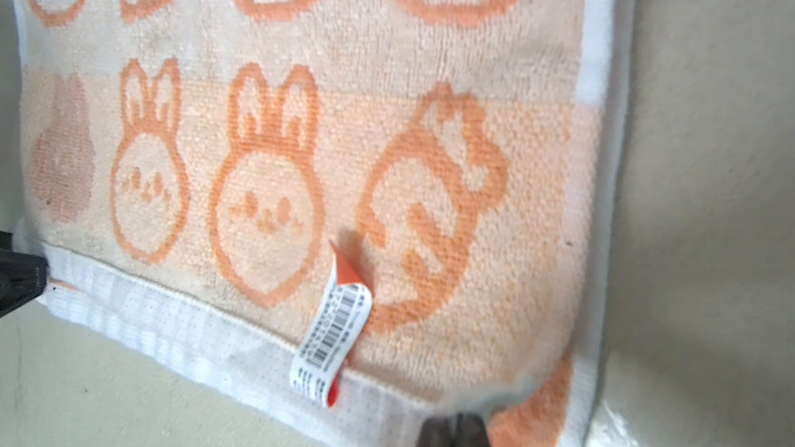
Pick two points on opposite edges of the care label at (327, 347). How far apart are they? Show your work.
True size ~ 4.0 cm
Edge pixels: (309, 398), (355, 271)
Apparent size = sqrt((355 - 309)**2 + (398 - 271)**2) = 135 px
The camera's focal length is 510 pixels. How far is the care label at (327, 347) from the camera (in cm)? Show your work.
Depth = focal length * true size / apparent size = 510 * 4.0 / 135 = 15.1 cm
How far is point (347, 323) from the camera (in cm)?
14.4
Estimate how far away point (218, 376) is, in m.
0.18
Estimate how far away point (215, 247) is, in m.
0.17
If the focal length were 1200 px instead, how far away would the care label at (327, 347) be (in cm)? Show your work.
Depth = focal length * true size / apparent size = 1200 * 4.0 / 135 = 35.6 cm
